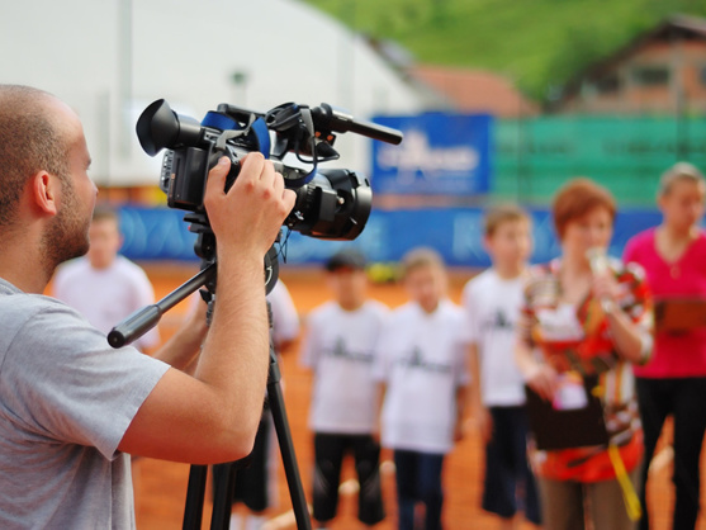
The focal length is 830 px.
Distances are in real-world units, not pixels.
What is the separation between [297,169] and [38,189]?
61 centimetres

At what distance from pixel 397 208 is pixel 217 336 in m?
17.1

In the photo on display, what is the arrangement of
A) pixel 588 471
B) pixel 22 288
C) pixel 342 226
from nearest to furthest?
1. pixel 22 288
2. pixel 342 226
3. pixel 588 471

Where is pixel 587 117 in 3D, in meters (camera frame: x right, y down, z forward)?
(6.02, -3.79, 21.40)

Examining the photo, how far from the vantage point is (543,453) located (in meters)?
3.71

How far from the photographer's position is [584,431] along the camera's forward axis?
11.8 ft

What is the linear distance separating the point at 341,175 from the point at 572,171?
2047 cm

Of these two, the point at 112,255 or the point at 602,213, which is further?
the point at 112,255

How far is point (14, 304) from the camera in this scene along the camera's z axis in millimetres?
1571

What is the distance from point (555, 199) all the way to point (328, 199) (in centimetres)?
225

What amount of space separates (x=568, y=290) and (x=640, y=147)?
18.2 meters

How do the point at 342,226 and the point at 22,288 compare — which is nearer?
the point at 22,288

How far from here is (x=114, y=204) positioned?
809 inches

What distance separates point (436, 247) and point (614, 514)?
578 inches

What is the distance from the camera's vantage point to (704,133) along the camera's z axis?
19.3 m

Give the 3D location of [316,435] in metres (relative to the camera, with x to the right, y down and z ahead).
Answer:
(-0.23, 1.06, 5.18)

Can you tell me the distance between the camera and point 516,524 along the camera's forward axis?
492 cm

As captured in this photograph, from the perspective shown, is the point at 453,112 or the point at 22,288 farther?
the point at 453,112

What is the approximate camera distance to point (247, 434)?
1.60m

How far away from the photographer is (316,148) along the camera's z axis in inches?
81.2

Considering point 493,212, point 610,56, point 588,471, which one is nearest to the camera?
point 588,471

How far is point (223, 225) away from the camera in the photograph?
67.2 inches

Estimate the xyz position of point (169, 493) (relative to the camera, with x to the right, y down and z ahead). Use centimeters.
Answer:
(-137, 171, 617)
